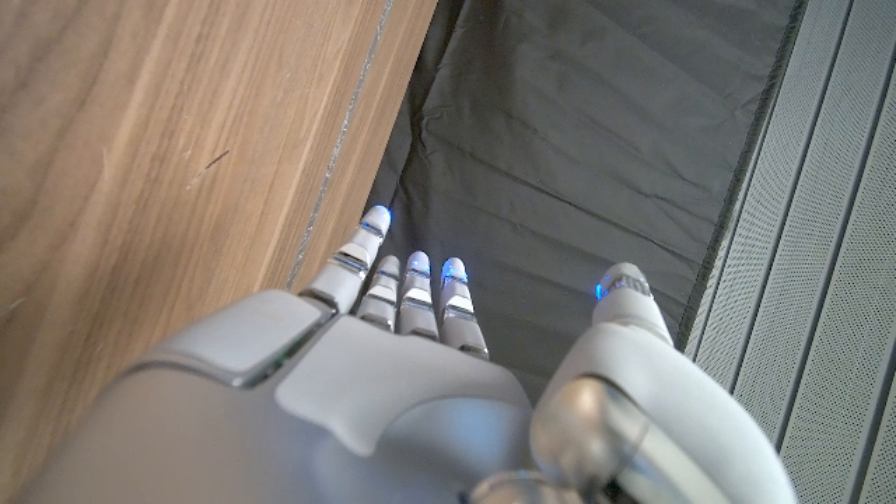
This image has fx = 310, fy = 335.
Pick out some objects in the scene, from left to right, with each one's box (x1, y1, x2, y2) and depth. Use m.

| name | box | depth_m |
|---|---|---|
| black fabric sheet | [370, 0, 792, 398] | 0.695 |
| gray perforated panel | [696, 0, 848, 389] | 1.309 |

